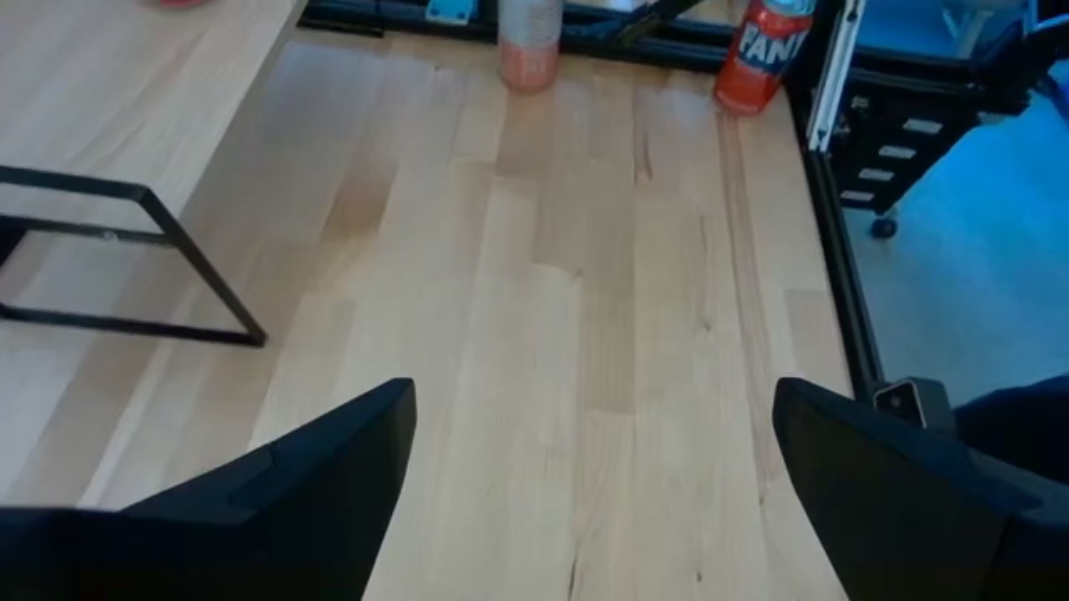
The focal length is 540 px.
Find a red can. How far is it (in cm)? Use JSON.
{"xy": [759, 55], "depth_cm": 54.3}
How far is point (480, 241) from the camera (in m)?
0.492
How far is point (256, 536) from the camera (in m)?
0.059
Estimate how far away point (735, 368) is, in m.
0.453
